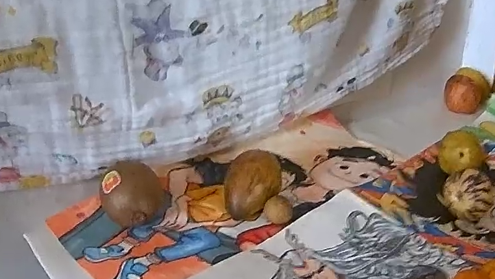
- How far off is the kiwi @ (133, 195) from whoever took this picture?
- 40.0 cm
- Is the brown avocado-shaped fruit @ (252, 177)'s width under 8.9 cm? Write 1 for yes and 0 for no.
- 1
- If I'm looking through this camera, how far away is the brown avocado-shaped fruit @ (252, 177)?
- 43.1 cm
